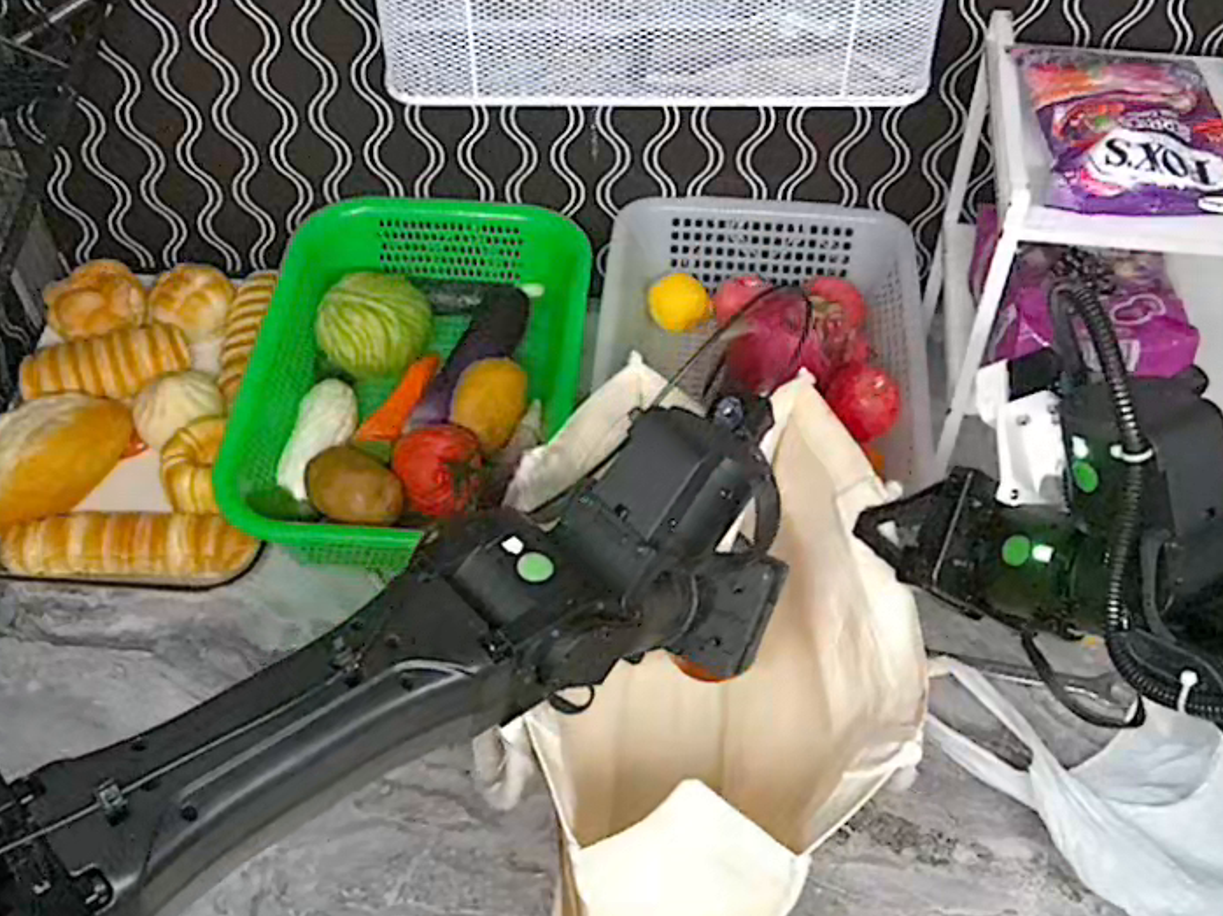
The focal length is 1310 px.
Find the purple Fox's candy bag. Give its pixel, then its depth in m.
(1116, 133), 0.806 m
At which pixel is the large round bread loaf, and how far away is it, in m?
(27, 458), 1.040 m
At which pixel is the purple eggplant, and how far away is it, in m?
(496, 310), 1.175 m
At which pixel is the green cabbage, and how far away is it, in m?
(367, 323), 1.101 m
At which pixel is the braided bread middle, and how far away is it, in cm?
(93, 363), 113.0 cm
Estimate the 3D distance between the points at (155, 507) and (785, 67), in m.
0.60
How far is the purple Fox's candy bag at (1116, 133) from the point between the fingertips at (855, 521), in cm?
29.4
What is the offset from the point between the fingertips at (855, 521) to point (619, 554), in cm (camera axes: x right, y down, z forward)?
-13.8, 0.5, -17.2
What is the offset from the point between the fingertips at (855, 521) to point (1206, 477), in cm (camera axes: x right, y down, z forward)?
11.4, -3.0, -19.8
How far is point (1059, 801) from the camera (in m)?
0.87
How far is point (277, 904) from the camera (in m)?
0.88
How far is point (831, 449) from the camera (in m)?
0.79
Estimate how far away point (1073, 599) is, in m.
0.62
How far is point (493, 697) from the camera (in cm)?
53.2
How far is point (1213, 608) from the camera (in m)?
0.54
